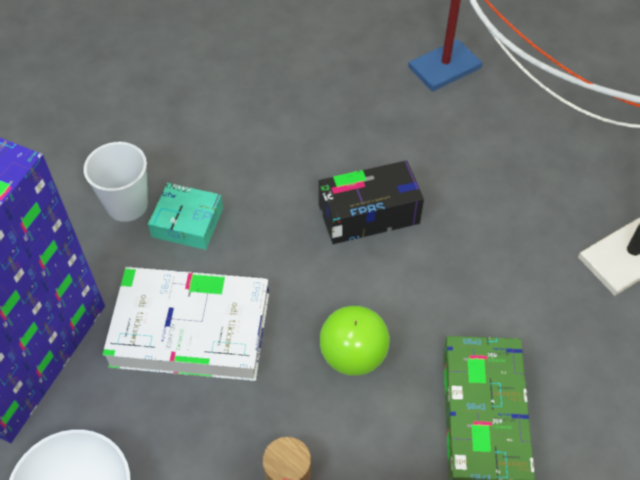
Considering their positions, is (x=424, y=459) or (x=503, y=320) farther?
(x=503, y=320)

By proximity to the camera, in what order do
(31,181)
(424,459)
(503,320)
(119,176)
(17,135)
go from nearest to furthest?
(31,181)
(424,459)
(503,320)
(119,176)
(17,135)

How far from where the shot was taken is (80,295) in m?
1.02

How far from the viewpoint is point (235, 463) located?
3.218 ft

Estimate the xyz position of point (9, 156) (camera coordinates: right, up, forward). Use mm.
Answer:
(-300, 81, 844)

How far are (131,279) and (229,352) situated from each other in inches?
6.36

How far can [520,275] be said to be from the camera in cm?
111.9

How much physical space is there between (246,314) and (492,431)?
1.037 ft

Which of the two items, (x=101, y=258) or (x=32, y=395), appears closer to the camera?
(x=32, y=395)

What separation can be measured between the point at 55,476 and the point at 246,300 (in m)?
0.29

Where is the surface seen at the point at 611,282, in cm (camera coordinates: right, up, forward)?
(36.6, -5.3, 109.6)

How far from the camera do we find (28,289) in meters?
0.91

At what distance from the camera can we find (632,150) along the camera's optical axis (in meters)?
1.24

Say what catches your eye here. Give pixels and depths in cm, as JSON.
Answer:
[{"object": "box", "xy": [370, 202], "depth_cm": 111.4}, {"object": "cup", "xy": [119, 173], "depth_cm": 117.0}]

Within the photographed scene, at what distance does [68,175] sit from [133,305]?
26.0cm

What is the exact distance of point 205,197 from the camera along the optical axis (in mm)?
1150

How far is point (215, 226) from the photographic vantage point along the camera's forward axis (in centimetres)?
116.0

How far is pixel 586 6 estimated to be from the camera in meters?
1.40
